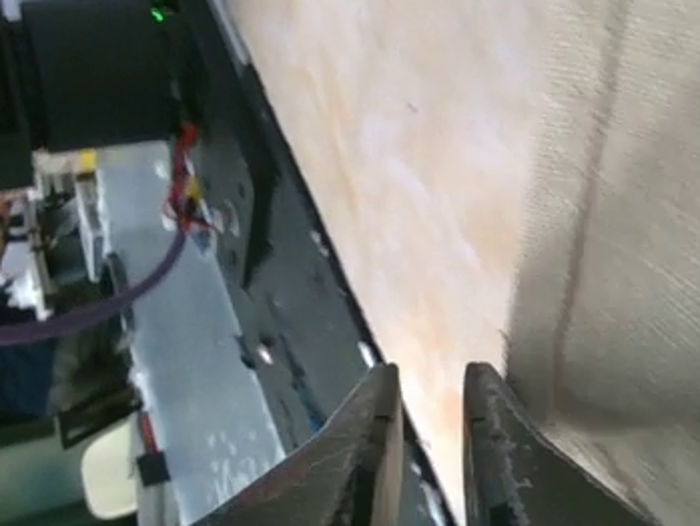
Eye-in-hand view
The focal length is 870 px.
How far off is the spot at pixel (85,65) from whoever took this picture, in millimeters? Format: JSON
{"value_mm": 347}

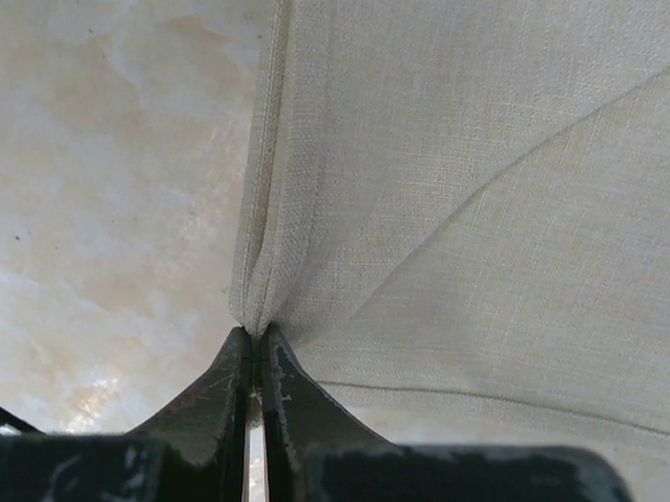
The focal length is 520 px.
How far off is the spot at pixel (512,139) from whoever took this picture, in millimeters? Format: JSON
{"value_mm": 174}

